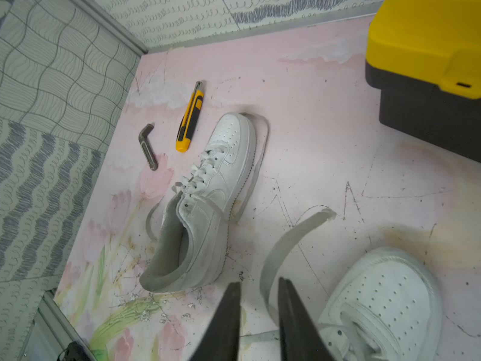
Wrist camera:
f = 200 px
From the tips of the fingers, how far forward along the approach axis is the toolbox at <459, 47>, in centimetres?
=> 8.6
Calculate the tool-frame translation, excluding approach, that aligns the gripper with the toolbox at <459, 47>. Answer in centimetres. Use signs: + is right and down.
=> 12.6, -9.9
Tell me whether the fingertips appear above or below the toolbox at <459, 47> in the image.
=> below
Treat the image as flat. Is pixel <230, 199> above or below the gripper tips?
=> above
